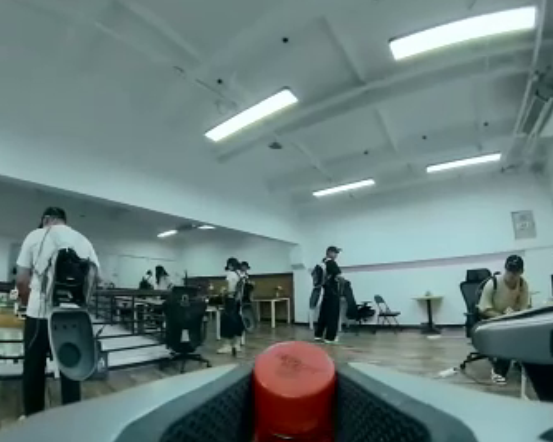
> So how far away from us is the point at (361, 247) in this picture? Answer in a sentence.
In camera coordinates, the point at (361, 247) has a depth of 225.1 in.
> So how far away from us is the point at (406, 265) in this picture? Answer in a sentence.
In camera coordinates, the point at (406, 265) has a depth of 200.0 in.
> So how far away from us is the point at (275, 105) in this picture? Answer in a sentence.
In camera coordinates, the point at (275, 105) has a depth of 95.7 in.
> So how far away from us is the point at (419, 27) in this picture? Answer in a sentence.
In camera coordinates, the point at (419, 27) has a depth of 84.2 in.
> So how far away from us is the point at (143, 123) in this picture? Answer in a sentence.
In camera coordinates, the point at (143, 123) has a depth of 139.6 in.
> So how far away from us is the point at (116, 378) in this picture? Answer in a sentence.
In camera coordinates, the point at (116, 378) has a depth of 87.4 in.
